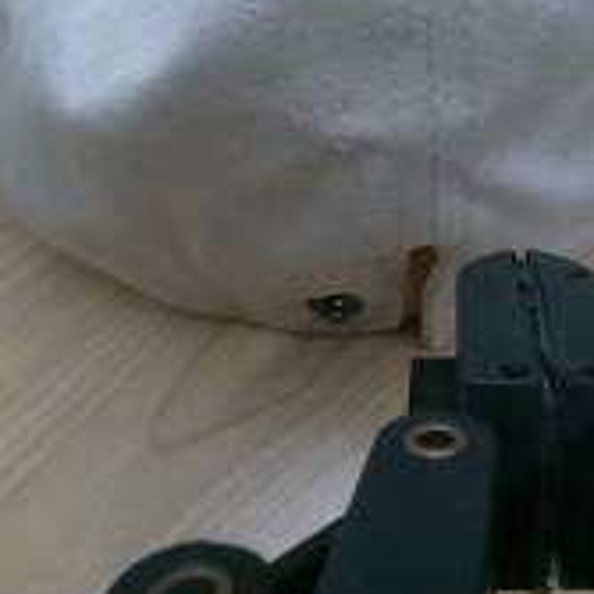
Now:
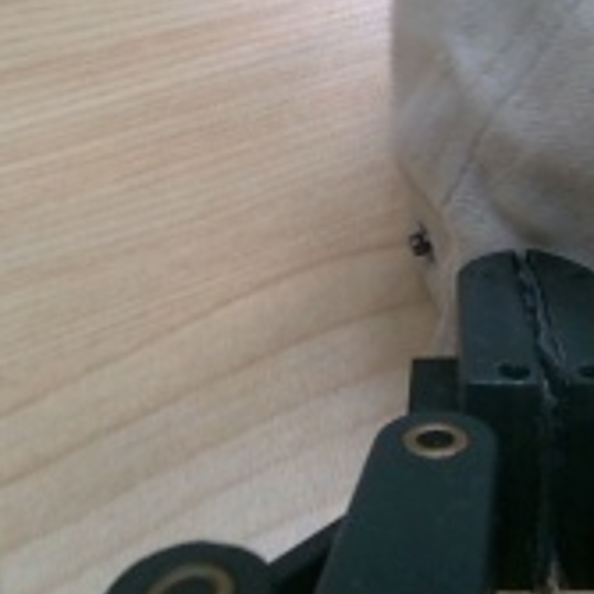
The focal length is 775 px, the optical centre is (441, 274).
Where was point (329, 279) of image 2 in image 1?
out of view
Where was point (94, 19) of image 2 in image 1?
out of view
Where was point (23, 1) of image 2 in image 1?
out of view
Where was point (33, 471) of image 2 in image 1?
out of view
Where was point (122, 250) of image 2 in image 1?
out of view
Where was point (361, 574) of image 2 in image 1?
on the gripper
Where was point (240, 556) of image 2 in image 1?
on the gripper
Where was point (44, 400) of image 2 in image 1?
out of view
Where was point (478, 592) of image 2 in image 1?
on the gripper
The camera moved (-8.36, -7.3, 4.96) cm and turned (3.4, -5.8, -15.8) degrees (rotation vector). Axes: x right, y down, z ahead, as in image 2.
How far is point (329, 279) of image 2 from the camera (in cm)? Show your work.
In image 1: out of view, so can't triangulate
Depth by eye ≈ 14.7 cm
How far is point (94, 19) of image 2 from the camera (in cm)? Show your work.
In image 1: out of view, so can't triangulate
Depth by eye ≈ 17.9 cm
